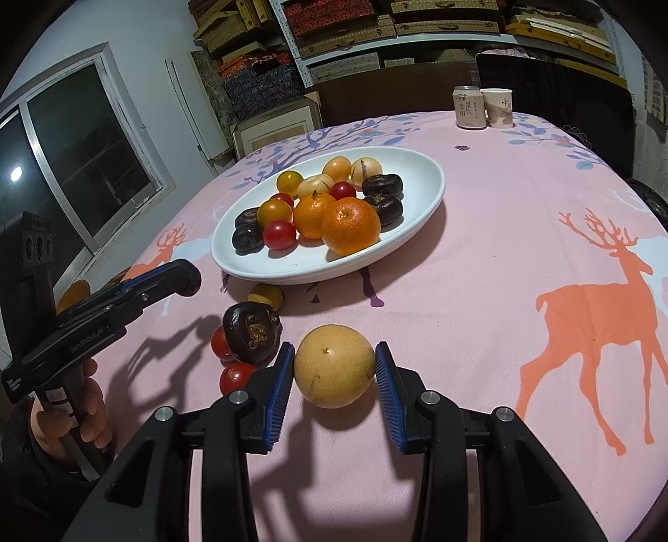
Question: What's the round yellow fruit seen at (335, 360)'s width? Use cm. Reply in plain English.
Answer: The breadth of the round yellow fruit seen at (335, 360) is about 3.6 cm.

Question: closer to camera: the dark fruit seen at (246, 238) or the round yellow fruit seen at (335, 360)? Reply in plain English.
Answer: Between the dark fruit seen at (246, 238) and the round yellow fruit seen at (335, 360), the one more in the foreground is the round yellow fruit.

